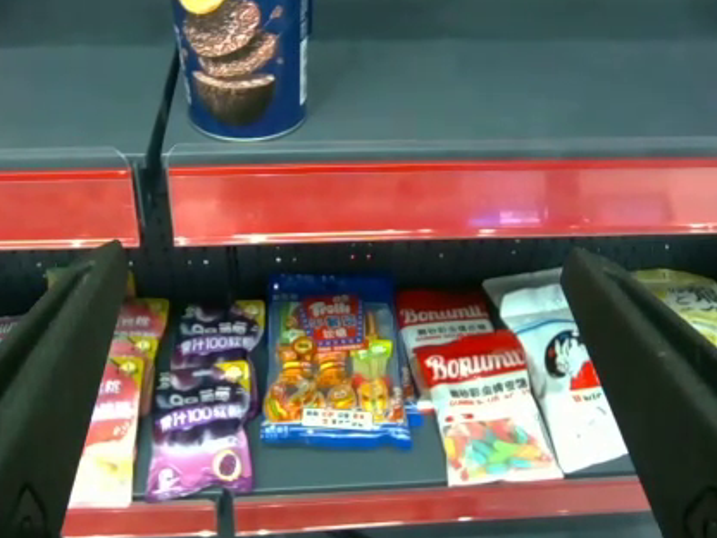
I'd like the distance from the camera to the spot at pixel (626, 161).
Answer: The camera is 30.7 centimeters from the spot at pixel (626, 161).
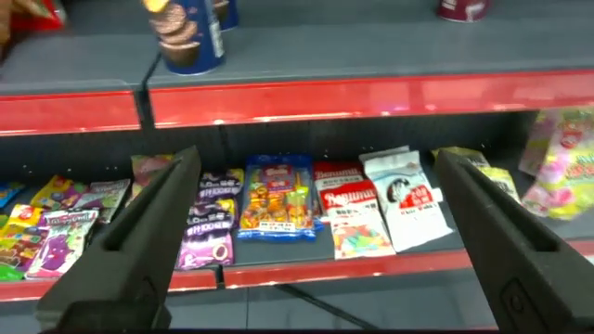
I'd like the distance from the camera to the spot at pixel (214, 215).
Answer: The camera is 67.1 centimeters from the spot at pixel (214, 215).
